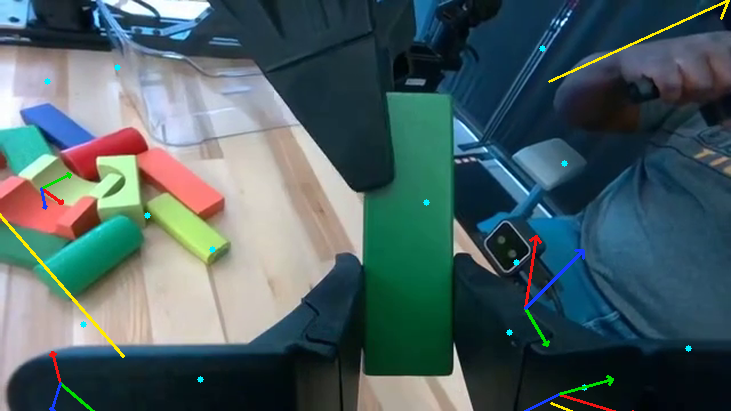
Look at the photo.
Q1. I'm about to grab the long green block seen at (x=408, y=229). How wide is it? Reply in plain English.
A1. Approximately 2.3 cm.

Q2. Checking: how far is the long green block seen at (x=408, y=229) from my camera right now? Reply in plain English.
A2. Roughly 9.6 cm.

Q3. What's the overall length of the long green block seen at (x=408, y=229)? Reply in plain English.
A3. It's about 7.3 cm long.

